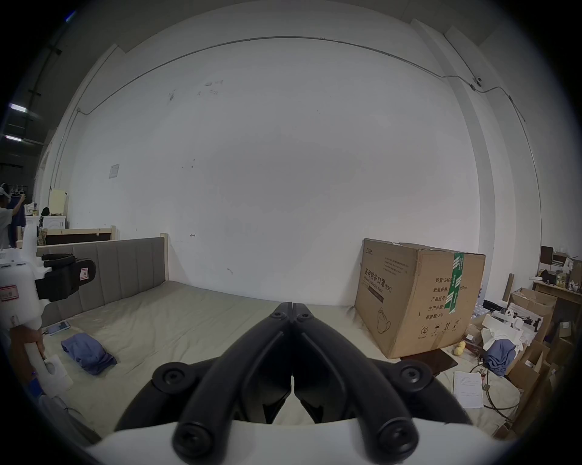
Question: How far does the camera sit from point <243, 236>?
A: 1997 millimeters
B: 5706 millimeters
C: 1181 millimeters
D: 3375 millimeters
Answer: C

Question: Depth of point <232, 245> from the viewer?
A: 1187 millimeters
B: 2470 millimeters
Answer: A

Question: Depth of point <400, 122> from the viewer?
A: 342 millimeters
B: 1929 millimeters
C: 609 millimeters
D: 1084 millimeters
Answer: D

Question: I'd like the distance from the camera to point <228, 289>.
A: 395 millimeters
B: 1197 millimeters
C: 687 millimeters
Answer: B

Question: What's the distance from my viewpoint to point <367, 249>?
A: 1909 millimeters
B: 1071 millimeters
Answer: B

Question: Camera-to-point <232, 238> range?
A: 4400 millimeters
B: 2284 millimeters
C: 1186 millimeters
D: 8475 millimeters
Answer: C

Question: So how far away from us is point <224, 145> in this picture?
A: 1925 millimeters
B: 1167 millimeters
Answer: B

Question: dist point <243, 236> to point <224, 145>?
A: 728 millimeters
B: 299 millimeters
C: 466 millimeters
Answer: A

